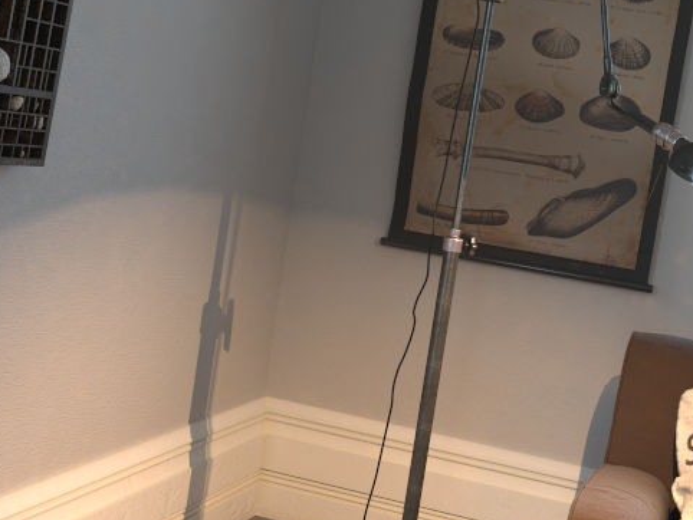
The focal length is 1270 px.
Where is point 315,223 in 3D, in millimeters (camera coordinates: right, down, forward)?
(-91, -110, 3811)

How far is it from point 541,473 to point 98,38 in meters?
1.77

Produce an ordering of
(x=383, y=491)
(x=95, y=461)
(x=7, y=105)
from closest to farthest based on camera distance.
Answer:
(x=7, y=105) → (x=95, y=461) → (x=383, y=491)

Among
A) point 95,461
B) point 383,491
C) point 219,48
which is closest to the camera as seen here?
point 95,461

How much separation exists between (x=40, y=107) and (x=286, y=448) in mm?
1707

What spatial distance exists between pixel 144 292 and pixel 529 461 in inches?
49.2

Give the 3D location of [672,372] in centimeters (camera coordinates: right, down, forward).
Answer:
(74, 26, 289)

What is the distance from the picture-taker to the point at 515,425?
3635mm

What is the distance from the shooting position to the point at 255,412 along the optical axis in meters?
3.78

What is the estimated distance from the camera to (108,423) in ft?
9.84

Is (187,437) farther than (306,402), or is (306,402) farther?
(306,402)

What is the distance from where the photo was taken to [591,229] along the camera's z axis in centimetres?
350

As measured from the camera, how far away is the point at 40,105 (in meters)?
2.41

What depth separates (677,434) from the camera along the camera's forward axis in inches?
110

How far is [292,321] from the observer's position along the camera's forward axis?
3851 millimetres

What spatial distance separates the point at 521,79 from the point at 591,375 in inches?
33.6

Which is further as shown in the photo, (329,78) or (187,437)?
(329,78)

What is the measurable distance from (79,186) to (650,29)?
1.63 meters

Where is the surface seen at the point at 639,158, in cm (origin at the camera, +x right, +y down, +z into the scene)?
(80, -28, 344)

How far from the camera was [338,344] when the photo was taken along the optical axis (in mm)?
3804

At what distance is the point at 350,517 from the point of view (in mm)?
3775

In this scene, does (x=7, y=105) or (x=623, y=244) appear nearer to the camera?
(x=7, y=105)

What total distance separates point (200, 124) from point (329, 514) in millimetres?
1296
